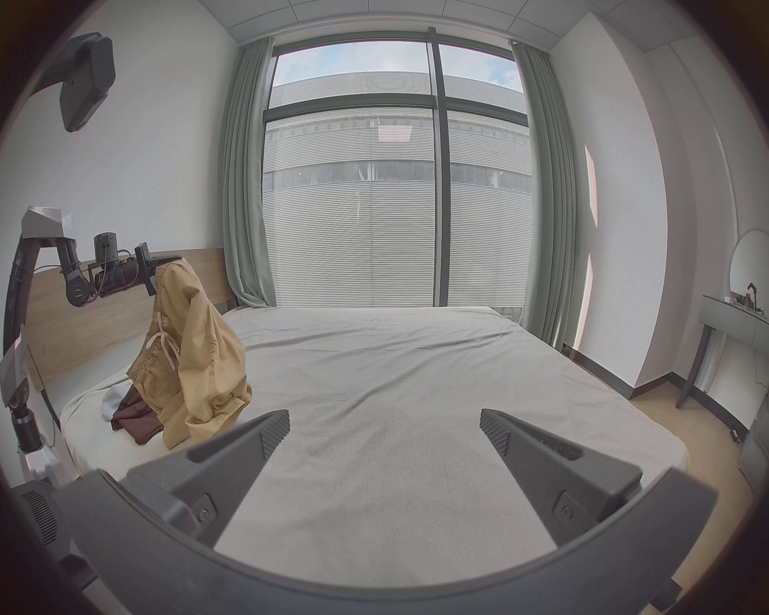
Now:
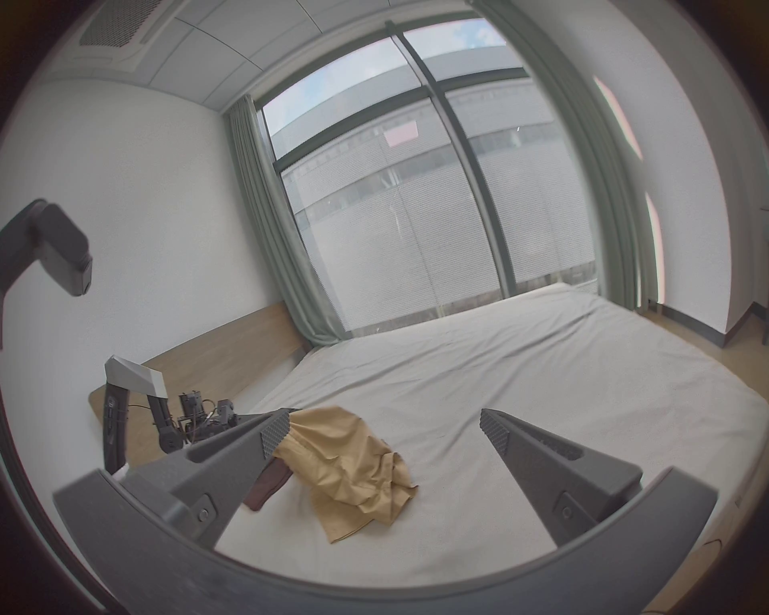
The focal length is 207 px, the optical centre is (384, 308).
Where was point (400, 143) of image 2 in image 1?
[389, 142]
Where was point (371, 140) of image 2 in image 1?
[363, 129]
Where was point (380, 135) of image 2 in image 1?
[374, 128]
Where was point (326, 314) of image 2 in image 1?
[260, 275]
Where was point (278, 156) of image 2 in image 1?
[271, 106]
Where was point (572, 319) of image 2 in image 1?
[488, 334]
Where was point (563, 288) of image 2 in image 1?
[488, 311]
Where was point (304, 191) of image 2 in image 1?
[281, 153]
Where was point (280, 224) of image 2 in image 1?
[246, 171]
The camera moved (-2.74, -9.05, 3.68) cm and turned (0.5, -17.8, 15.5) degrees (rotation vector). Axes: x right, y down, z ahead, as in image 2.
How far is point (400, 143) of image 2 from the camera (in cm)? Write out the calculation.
Same point in image 1: (389, 142)
Lens distortion: too large to triangulate
Estimated depth ≈ 128.5 cm
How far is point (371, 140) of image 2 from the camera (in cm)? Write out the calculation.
Same point in image 1: (363, 129)
Lens distortion: too large to triangulate
Estimated depth ≈ 131.9 cm
